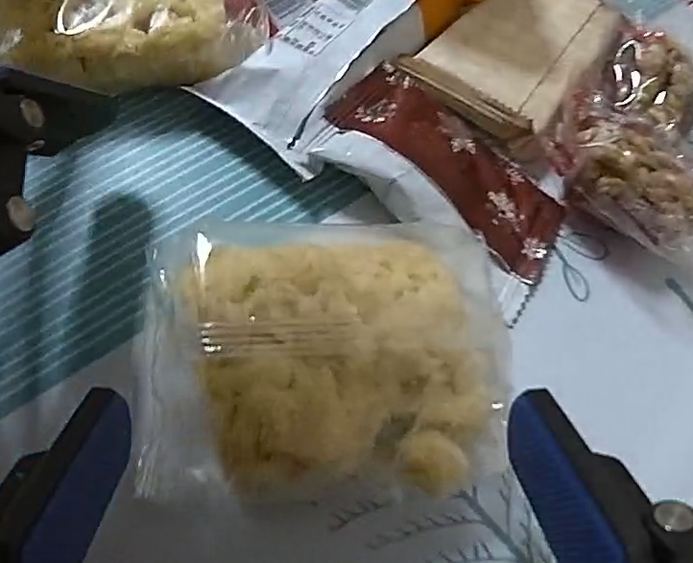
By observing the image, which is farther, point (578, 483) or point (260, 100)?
point (260, 100)

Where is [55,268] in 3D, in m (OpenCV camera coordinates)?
(-0.085, -0.003, 0.156)

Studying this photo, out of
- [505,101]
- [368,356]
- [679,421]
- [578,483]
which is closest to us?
[578,483]

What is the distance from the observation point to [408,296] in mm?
138

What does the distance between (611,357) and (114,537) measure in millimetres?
153

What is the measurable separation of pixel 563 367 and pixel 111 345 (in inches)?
5.15

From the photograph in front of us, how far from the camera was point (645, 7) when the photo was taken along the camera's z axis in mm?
273

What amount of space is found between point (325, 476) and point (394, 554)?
36 millimetres

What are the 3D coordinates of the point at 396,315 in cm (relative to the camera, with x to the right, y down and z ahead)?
(1.2, 0.8, 13.6)

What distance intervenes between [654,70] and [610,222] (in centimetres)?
7.2

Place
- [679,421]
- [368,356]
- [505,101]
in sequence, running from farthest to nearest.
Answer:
[505,101] > [679,421] > [368,356]

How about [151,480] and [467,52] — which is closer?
[151,480]

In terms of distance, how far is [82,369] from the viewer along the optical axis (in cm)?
14.5

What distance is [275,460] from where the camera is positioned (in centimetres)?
12.1

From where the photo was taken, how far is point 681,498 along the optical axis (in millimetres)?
155

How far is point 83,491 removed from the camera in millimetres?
91

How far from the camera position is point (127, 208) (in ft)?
0.55

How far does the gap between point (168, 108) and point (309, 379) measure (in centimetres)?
11.3

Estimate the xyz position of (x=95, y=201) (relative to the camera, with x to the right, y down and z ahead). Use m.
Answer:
(-0.077, -0.024, 0.168)

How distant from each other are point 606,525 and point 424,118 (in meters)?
0.14

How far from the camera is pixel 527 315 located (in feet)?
0.57

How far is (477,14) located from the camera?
218mm

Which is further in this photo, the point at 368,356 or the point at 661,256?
the point at 661,256
